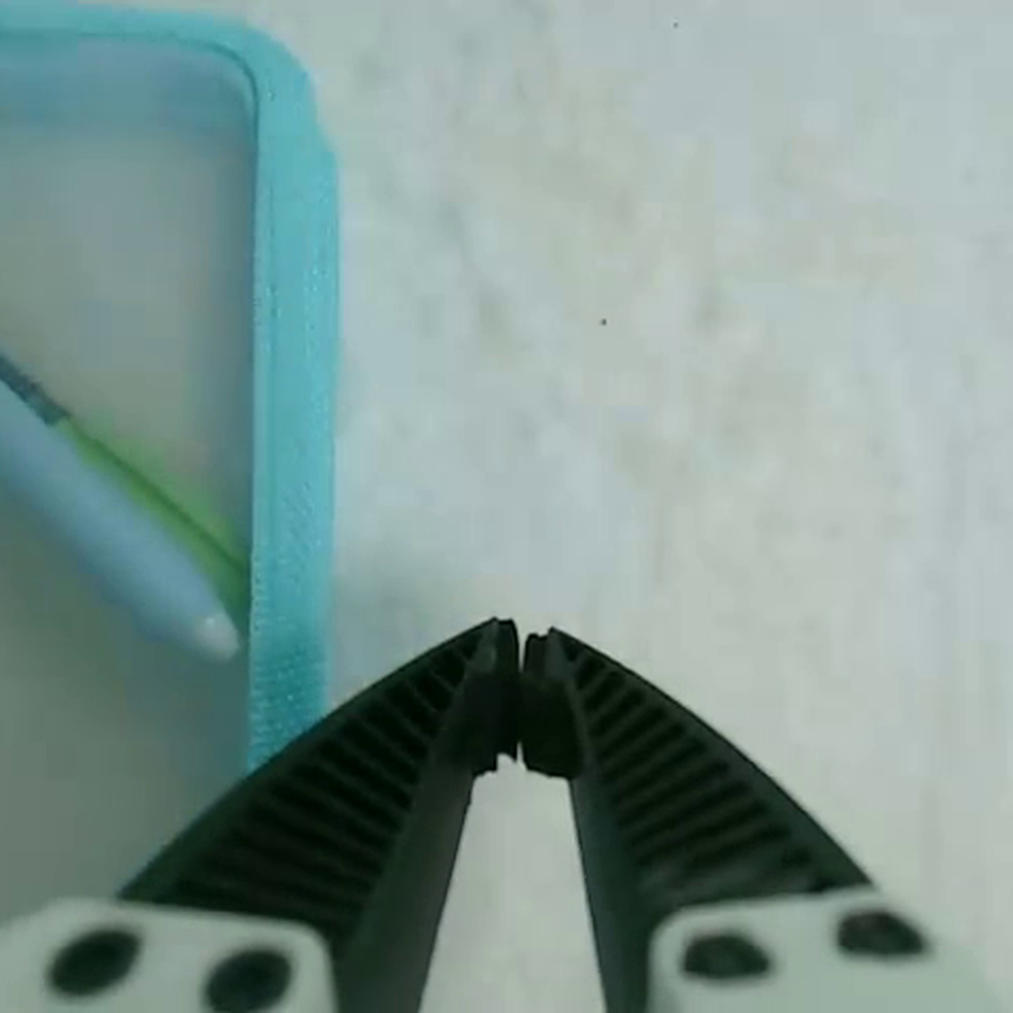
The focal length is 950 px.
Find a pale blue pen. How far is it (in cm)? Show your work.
Location: (144, 568)
Endpoints: (24, 500), (73, 448)
Size in the image = √((73 - 24)² + (500 - 448)²) = 71 px
Real size ≈ 1.1 cm
Distance = focal length · real size / size in the image = 950 · 1.1 / 71 = 14.7 cm
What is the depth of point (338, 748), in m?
0.104
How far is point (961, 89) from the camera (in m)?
0.213
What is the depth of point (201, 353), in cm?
17.6
